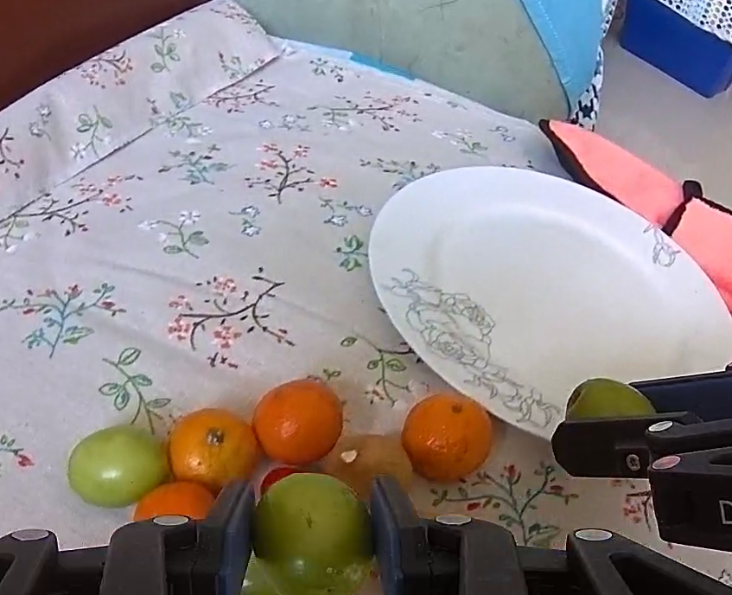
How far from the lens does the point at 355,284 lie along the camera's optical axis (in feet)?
1.015

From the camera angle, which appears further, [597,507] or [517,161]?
[517,161]

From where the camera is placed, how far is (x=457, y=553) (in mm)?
103

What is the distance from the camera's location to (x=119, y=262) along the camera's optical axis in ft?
0.956

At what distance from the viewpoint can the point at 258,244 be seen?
31.7 centimetres

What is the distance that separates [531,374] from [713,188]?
1.209 metres

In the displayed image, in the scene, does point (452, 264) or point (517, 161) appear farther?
point (517, 161)

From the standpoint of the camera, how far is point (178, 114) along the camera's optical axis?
410mm

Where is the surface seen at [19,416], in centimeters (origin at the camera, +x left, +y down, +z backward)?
(13.5, 4.5, -22.3)

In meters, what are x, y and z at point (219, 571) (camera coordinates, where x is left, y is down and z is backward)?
(0.024, 0.045, -0.098)

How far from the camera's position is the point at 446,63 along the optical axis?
496 millimetres

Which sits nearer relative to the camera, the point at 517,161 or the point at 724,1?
the point at 517,161

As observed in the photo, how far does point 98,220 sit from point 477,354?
201 mm

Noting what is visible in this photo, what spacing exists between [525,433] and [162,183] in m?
0.231

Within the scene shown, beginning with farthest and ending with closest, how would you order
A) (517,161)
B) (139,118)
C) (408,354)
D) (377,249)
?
1. (517,161)
2. (139,118)
3. (377,249)
4. (408,354)

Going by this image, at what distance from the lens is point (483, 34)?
1.539 ft

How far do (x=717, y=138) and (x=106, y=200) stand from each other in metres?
1.584

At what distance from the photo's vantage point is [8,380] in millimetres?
233

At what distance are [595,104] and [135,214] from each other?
1.481ft

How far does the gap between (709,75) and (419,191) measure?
167.7 centimetres

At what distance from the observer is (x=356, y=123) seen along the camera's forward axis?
1.415 ft

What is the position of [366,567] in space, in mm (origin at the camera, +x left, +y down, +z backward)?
(-1, 61, -136)

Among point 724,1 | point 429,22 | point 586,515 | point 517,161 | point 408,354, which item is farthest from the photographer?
point 724,1
